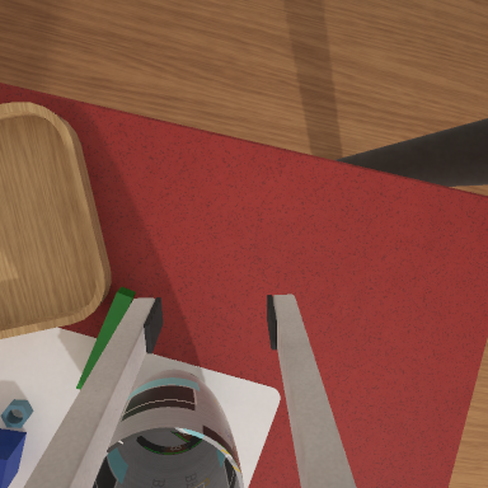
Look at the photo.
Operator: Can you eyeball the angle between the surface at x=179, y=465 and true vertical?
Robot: approximately 13 deg
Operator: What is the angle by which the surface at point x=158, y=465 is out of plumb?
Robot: approximately 13 deg
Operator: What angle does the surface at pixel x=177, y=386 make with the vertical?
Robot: approximately 7 deg
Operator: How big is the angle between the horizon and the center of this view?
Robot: approximately 80 deg
